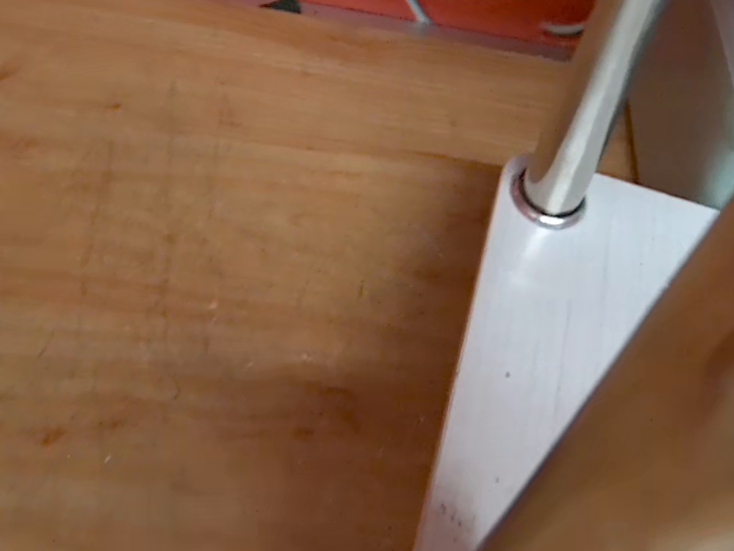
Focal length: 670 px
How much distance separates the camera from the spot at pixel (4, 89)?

0.363m.

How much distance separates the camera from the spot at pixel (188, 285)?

0.305m.

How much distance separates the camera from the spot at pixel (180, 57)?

0.392m.

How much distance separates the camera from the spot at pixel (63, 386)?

0.271m.

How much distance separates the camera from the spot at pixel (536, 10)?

0.445m.

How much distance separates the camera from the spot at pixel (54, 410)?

0.264m.

